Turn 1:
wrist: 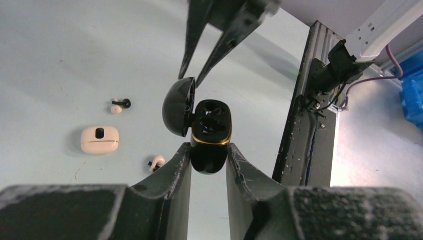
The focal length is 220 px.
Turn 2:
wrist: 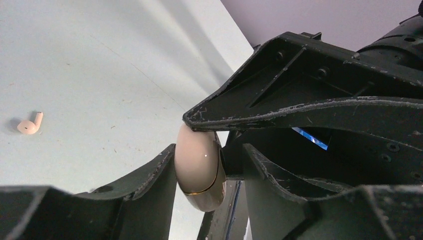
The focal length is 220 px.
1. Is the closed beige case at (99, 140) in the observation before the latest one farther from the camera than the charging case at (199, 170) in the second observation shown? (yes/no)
yes
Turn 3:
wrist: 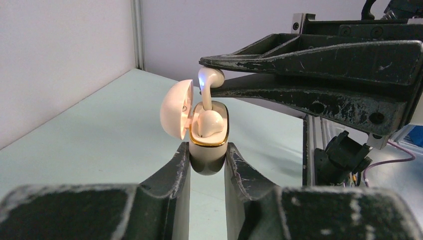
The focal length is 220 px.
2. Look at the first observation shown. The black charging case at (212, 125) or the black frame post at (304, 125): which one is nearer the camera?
black charging case
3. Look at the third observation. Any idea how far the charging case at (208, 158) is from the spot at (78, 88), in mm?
701
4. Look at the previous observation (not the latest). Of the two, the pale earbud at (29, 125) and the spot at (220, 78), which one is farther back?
spot at (220, 78)
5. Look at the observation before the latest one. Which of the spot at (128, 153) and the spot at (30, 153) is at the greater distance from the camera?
spot at (128, 153)
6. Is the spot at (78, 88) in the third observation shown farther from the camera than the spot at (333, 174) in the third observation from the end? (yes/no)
yes
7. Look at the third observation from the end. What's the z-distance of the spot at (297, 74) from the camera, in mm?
610
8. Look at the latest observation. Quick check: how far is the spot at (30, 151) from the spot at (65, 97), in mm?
189
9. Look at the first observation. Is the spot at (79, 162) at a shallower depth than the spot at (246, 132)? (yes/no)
yes
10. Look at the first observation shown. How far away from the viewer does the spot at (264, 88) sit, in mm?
537
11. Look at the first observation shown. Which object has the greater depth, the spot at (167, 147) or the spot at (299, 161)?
spot at (299, 161)
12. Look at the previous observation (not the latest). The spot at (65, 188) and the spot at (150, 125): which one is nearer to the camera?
spot at (65, 188)
